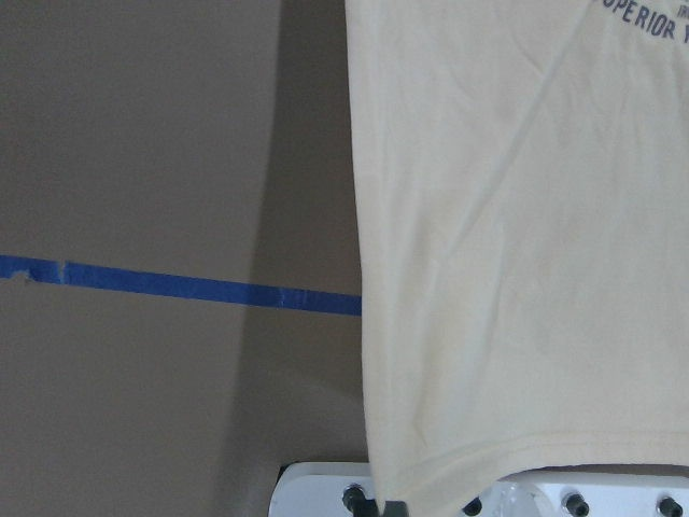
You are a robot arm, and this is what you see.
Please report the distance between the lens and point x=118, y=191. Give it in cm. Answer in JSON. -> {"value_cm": 24.1}
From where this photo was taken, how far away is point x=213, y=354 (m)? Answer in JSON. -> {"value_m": 0.249}
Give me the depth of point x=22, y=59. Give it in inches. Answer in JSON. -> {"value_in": 9.0}
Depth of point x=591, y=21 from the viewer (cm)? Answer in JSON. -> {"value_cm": 28.3}
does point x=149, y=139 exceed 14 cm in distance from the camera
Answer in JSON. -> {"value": true}
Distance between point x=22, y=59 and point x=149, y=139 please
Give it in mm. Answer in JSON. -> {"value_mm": 66}
